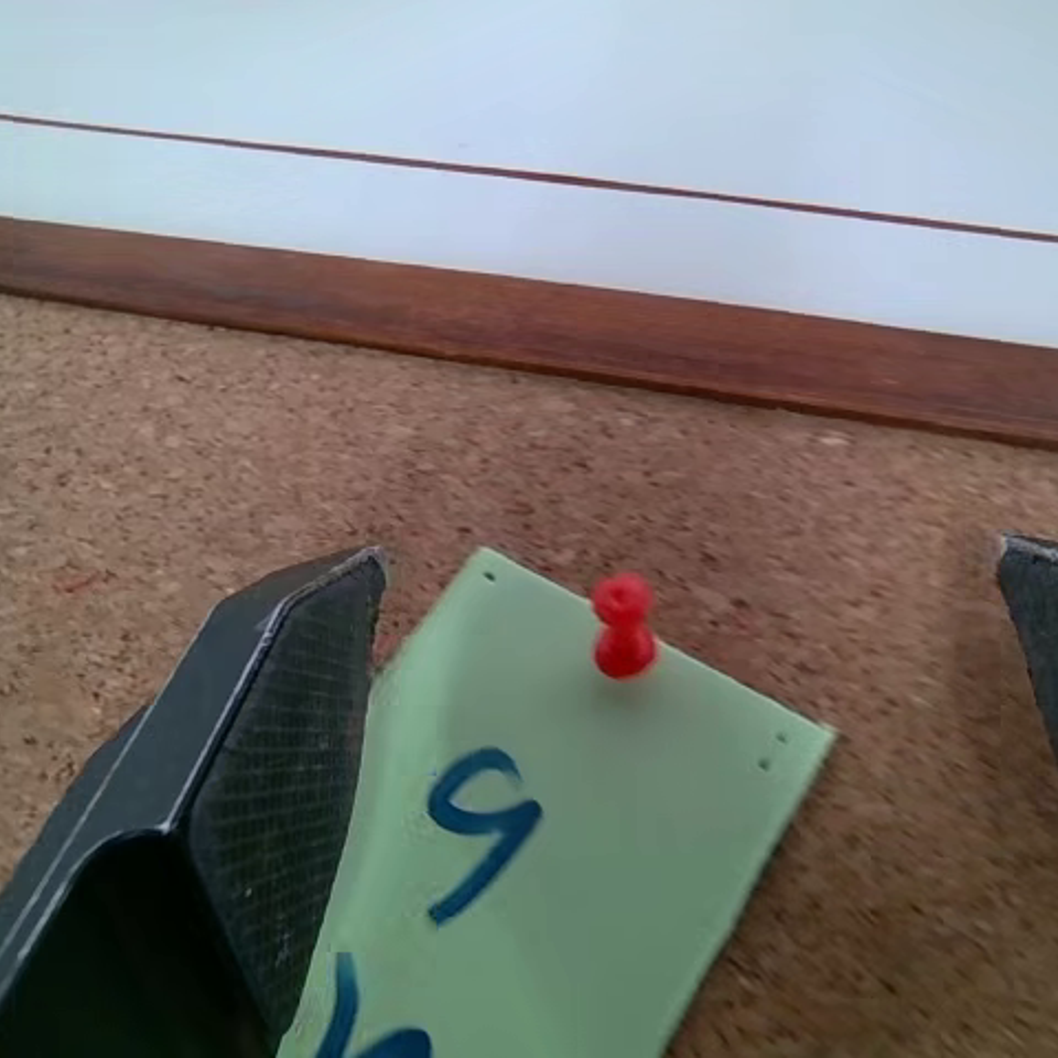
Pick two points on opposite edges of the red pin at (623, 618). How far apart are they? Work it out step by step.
Physical size ≈ 1.3 cm
Edges: (621, 574), (626, 677)
Apparent size = √((626 - 621)² + (677 - 574)²) = 103 px
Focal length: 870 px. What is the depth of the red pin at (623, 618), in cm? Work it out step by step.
Depth = focal length × physical size / apparent size = 870 × 1.3 / 103 = 11.0 cm
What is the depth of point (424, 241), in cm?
17.8
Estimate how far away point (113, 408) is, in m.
0.145
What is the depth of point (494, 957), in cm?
9.5
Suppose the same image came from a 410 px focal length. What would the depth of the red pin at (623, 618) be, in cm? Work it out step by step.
Depth = focal length × physical size / apparent size = 410 × 1.3 / 103 = 5.2 cm
